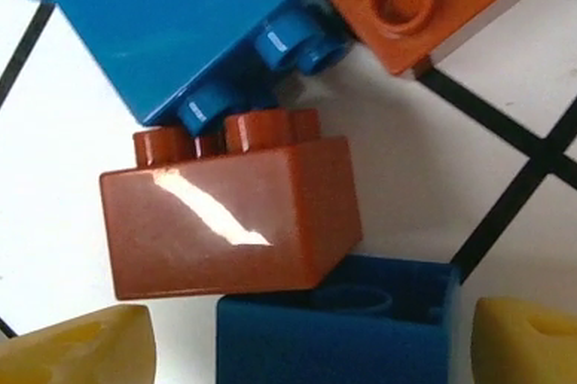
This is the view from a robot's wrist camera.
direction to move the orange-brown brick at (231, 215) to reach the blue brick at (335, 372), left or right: right
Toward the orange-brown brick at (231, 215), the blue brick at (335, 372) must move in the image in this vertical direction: up.
